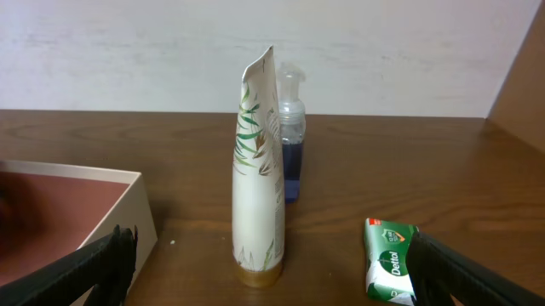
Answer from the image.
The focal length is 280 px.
Input: Compared with the white leaf-printed tube, is the green Dettol soap further right or left in the photo?
A. right
B. left
Output: A. right
Input: Toward the green Dettol soap: does the white leaf-printed tube go closer to the camera or farther from the camera?
A. farther
B. closer
Output: A. farther
Input: Relative to where the white leaf-printed tube is in the frame, is the green Dettol soap up or down?
A. up
B. down
Output: B. down
